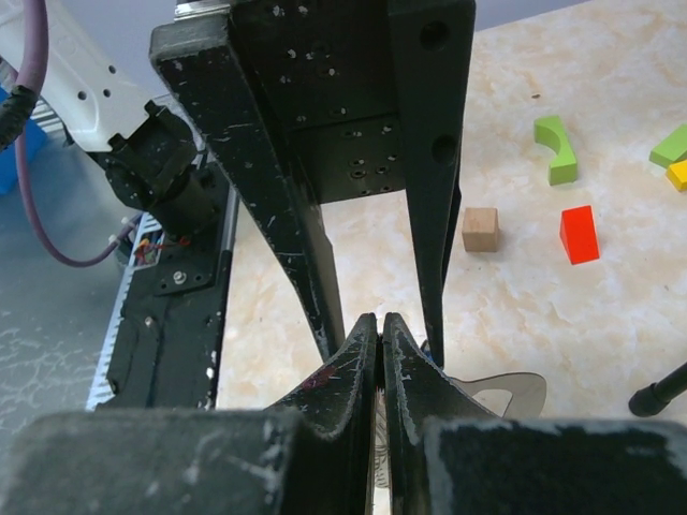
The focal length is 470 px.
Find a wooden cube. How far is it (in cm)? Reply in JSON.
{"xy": [482, 227], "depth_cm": 41.9}
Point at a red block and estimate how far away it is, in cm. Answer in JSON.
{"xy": [578, 235], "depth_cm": 40.5}
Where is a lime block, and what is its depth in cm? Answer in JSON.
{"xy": [680, 143], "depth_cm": 44.6}
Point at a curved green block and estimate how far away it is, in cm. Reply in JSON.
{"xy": [554, 148], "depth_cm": 49.0}
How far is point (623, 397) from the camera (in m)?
0.339
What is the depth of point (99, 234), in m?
0.579
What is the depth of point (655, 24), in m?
0.581
